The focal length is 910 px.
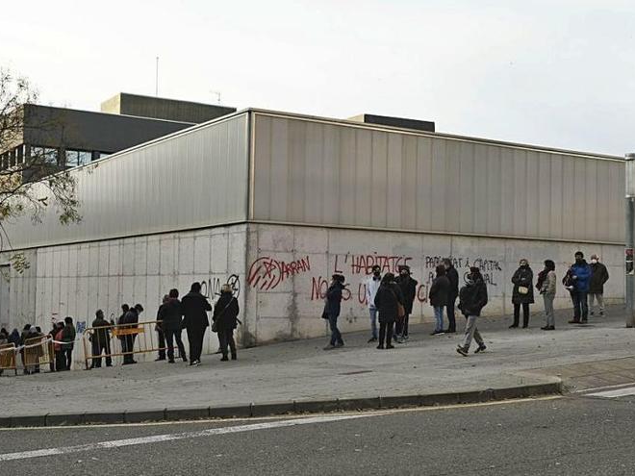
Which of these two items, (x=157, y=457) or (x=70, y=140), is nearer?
(x=157, y=457)

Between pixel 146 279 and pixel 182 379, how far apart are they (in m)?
11.4

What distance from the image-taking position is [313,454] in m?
8.54

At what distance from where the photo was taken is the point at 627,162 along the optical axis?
834 inches

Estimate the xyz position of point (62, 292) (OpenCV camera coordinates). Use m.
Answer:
(-9.60, 2.06, 33.95)

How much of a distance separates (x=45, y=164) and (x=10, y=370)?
371 inches

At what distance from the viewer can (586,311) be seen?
2268 cm

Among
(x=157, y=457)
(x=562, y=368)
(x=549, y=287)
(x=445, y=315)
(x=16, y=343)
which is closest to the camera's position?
(x=157, y=457)

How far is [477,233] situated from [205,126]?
8.45 m

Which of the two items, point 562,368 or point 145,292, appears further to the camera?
point 145,292

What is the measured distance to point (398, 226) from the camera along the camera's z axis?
25.1 m

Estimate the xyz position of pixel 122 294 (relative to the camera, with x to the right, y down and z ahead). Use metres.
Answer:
(-6.27, 1.83, 29.13)

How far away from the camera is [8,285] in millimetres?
40180

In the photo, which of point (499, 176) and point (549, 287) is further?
point (499, 176)

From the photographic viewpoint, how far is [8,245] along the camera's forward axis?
4108cm

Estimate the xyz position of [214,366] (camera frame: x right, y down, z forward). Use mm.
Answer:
(-2132, 2658, 18700)

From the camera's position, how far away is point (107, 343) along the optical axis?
24.2 metres

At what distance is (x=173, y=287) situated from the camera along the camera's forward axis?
25931mm

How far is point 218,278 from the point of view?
2338cm

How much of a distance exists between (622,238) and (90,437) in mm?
23623

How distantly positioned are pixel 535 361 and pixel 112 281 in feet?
58.7

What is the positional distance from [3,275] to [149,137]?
45.9 ft

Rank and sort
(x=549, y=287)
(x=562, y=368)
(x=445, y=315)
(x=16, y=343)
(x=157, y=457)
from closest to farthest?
(x=157, y=457)
(x=562, y=368)
(x=549, y=287)
(x=445, y=315)
(x=16, y=343)
